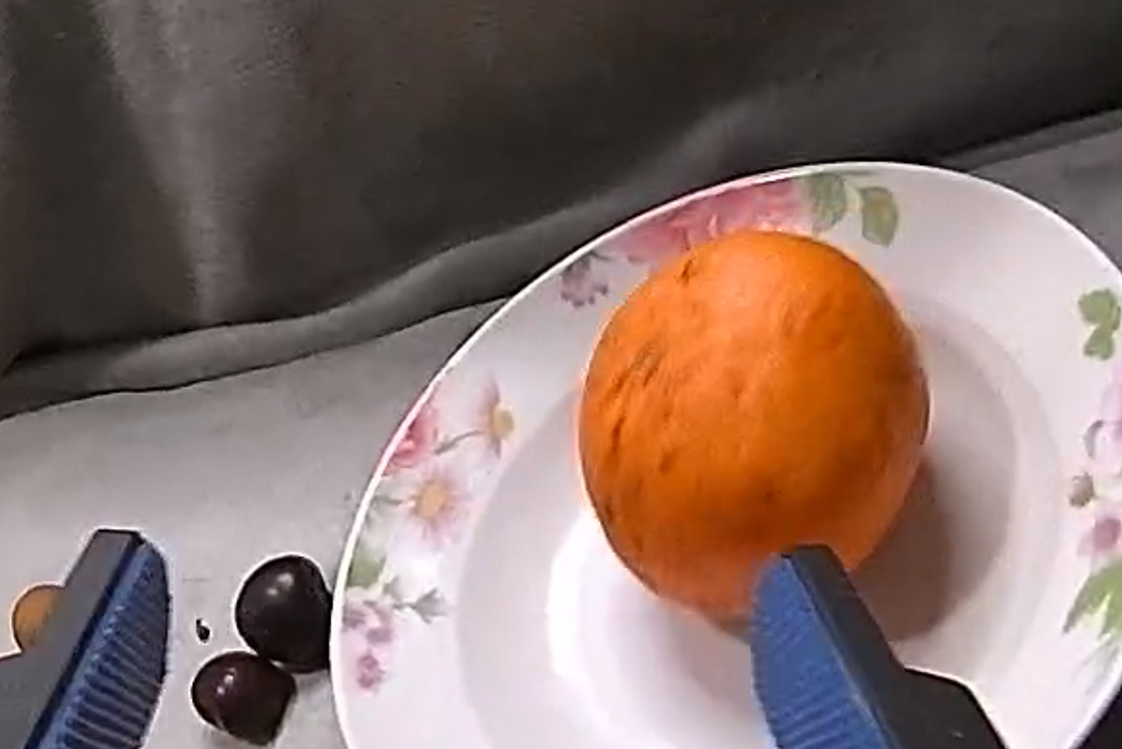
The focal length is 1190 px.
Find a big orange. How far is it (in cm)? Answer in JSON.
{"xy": [757, 411], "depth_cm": 19.2}
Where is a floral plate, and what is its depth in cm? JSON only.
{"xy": [555, 732], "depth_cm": 22.7}
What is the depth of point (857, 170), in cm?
26.0
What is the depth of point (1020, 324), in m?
0.22
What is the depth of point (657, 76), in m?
0.30
